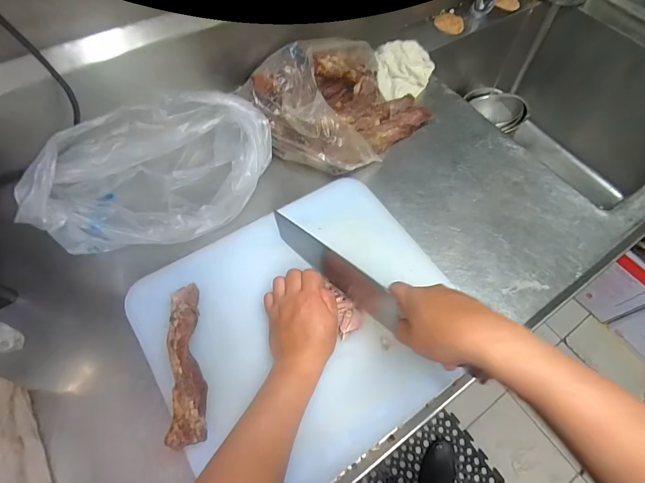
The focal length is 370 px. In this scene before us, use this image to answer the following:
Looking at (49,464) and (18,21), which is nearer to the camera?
(49,464)

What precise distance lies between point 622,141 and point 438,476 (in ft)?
3.67

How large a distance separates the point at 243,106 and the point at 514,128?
0.76 meters

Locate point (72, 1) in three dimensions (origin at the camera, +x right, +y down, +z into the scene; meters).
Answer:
(-0.393, -0.379, 0.606)

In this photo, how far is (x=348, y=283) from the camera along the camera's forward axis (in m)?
0.50

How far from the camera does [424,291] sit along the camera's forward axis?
35.8cm

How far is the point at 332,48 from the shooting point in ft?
2.11

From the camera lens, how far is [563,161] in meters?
1.12

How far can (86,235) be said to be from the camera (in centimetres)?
53.7

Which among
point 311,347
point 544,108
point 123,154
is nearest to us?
point 311,347

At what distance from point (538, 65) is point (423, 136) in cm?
70.4

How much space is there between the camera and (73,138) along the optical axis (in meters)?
0.52

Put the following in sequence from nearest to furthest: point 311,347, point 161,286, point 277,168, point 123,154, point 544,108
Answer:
point 311,347, point 161,286, point 123,154, point 277,168, point 544,108

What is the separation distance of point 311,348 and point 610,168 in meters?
1.22

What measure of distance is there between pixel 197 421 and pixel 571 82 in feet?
4.28

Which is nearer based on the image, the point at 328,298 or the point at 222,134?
the point at 328,298

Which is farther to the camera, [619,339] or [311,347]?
[619,339]

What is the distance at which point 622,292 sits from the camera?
1200mm

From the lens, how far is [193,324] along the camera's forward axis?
479 mm

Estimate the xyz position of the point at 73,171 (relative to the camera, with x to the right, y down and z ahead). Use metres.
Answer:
(-0.355, -0.101, 0.552)

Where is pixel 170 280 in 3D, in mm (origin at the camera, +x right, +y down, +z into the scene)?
(-214, 56, 536)

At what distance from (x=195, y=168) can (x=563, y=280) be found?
24.86 inches

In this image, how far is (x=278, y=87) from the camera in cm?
59.9
